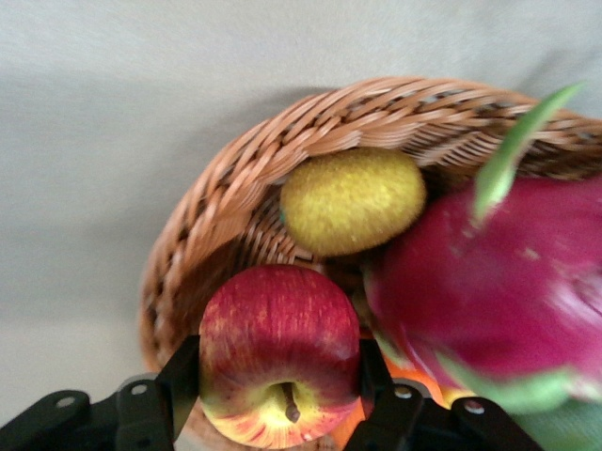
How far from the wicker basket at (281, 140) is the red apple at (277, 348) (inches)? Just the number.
3.0
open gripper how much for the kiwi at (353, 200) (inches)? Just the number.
1.7
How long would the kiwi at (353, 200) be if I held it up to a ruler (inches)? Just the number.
2.6
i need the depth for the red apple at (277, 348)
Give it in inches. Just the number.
5.1
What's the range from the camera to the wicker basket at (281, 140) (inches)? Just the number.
5.5
